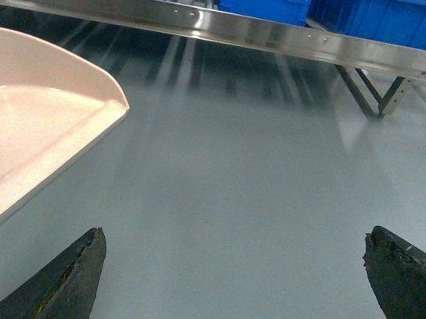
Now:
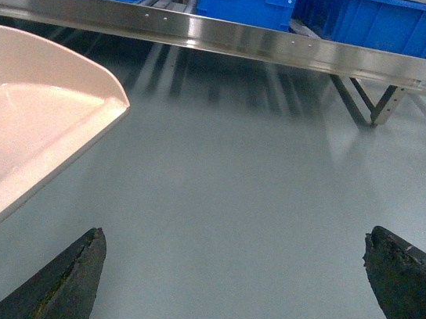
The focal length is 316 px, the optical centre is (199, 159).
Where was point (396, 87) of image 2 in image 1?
[404, 79]
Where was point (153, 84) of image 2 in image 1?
[173, 76]
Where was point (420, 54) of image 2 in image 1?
out of view
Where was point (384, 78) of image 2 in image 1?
[393, 70]
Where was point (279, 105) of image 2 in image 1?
[292, 97]
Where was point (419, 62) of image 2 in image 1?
[425, 54]
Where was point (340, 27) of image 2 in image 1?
[352, 22]
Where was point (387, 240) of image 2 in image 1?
on the gripper
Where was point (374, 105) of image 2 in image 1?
[382, 96]
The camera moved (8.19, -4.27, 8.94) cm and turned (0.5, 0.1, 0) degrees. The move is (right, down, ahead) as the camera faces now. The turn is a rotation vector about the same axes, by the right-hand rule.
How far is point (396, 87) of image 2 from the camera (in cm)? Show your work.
Match in image 1: (404, 79)
Lens distortion: small
Corrected for the turn = (404, 79) rotated by (-0.5, -0.1, 0) degrees = (403, 82)
Disparity in x = 403 - 396 = 7 px, too small to triangulate
Depth by eye ≈ 124.9 cm
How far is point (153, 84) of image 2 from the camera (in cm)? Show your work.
Match in image 1: (173, 76)
Lens distortion: small
Corrected for the turn = (173, 76) rotated by (-0.5, -0.1, 0) degrees = (173, 79)
Disparity in x = 173 - 153 = 20 px
Pixels from centre = 173 - 199 = -26 px
Depth = (focal length * move right - pixels from centre * move ahead) / disparity = (316 * 8.19 - (-26) * 8.94) / 20 = (2588.04 - (-232.44)) / 20 = 2820.48 / 20 = 141.0 cm
